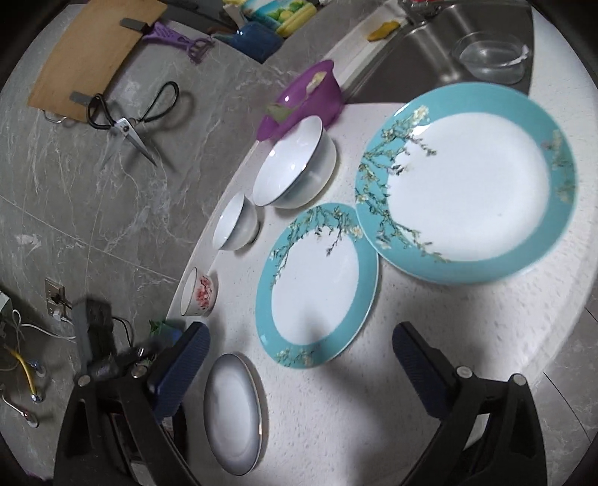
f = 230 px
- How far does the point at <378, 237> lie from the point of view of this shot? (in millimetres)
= 167
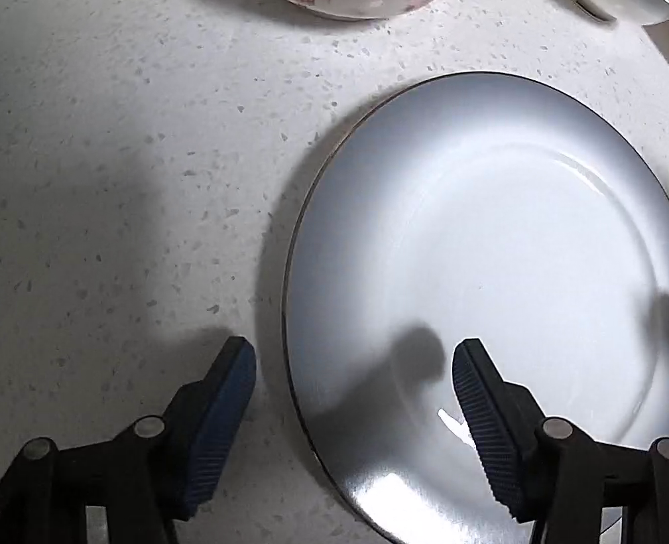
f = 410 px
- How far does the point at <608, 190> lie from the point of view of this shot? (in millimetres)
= 157
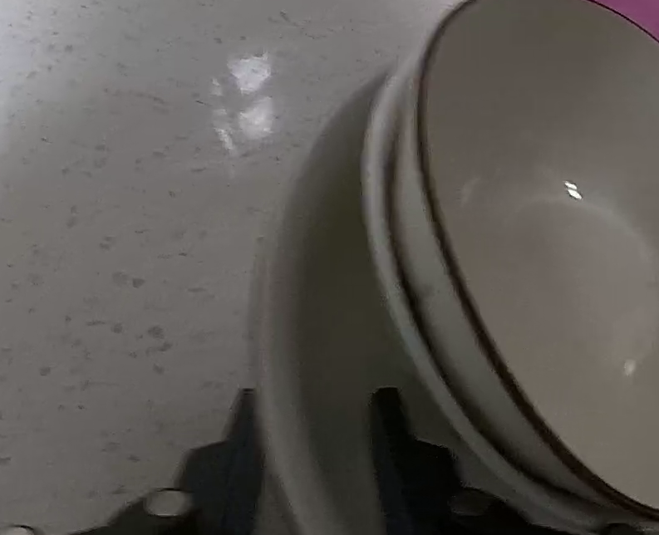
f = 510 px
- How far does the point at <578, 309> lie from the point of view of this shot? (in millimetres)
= 139
